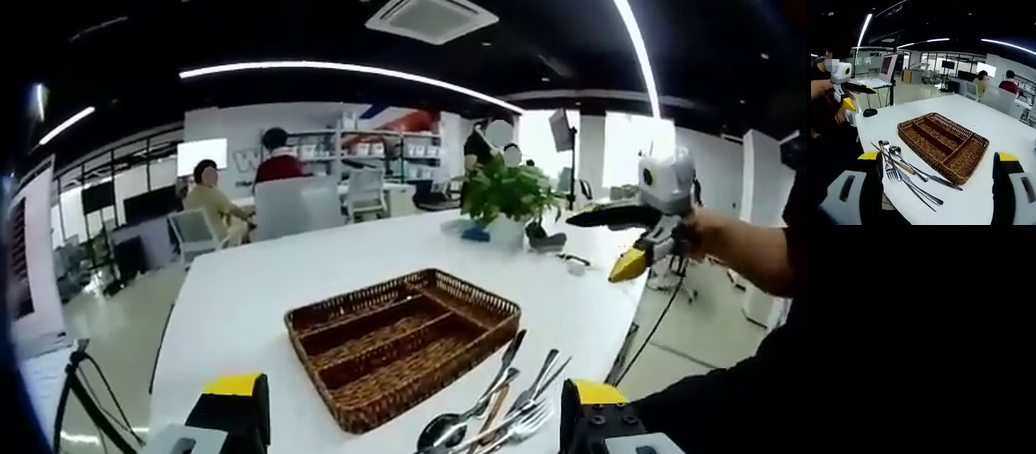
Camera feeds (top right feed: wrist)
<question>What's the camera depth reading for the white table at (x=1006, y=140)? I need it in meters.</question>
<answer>approx. 0.4 meters</answer>
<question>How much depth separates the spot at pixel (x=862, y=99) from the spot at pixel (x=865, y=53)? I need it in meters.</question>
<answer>approx. 1.7 meters</answer>
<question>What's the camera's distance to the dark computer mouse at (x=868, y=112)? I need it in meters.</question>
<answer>approx. 0.5 meters</answer>
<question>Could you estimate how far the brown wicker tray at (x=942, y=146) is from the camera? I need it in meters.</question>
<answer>approx. 0.4 meters</answer>
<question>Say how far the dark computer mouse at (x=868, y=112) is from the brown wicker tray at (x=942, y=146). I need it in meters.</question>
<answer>approx. 0.5 meters</answer>
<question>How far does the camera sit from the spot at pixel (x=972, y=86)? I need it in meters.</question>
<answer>approx. 2.0 meters</answer>
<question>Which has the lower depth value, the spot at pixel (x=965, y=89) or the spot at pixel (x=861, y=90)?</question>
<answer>the spot at pixel (x=861, y=90)</answer>
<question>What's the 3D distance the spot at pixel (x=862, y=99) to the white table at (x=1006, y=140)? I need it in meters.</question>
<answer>approx. 3.3 meters</answer>
